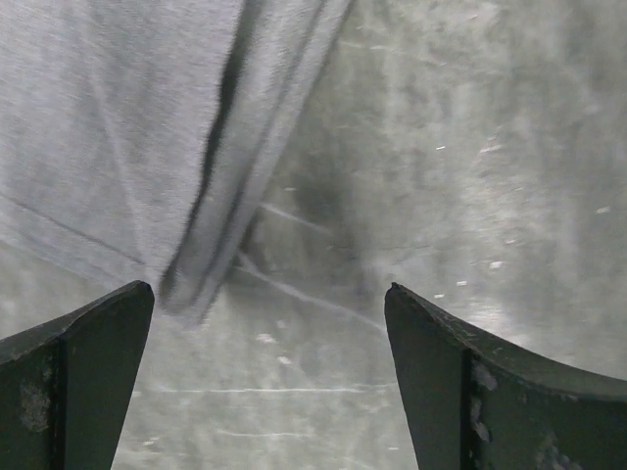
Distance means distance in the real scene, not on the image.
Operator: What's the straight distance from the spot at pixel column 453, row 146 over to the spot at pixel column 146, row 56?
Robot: They're about 13cm apart.
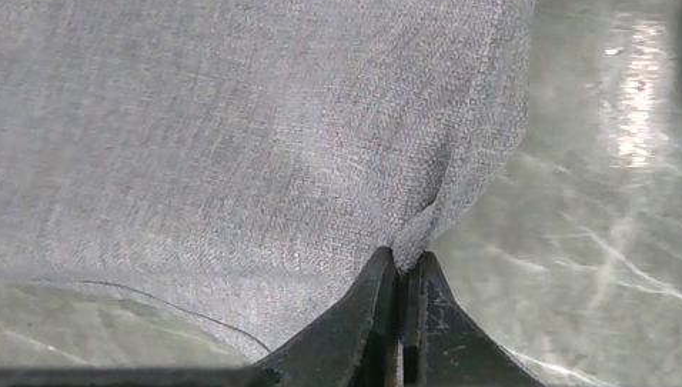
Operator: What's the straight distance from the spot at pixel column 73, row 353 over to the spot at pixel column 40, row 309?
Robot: They're about 3cm apart.
